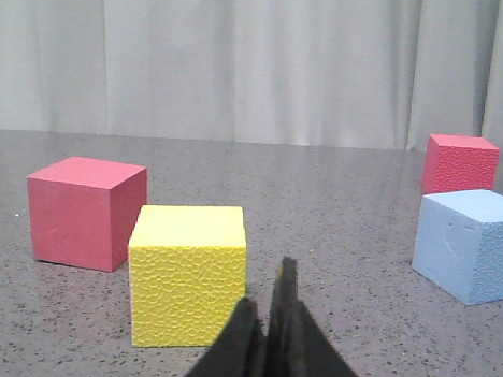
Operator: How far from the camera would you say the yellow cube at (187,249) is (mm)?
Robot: about 268mm
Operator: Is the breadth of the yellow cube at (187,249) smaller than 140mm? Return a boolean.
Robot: true
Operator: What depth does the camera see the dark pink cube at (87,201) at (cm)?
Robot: about 35.1cm
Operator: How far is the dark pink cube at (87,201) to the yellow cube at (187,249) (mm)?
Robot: about 118mm
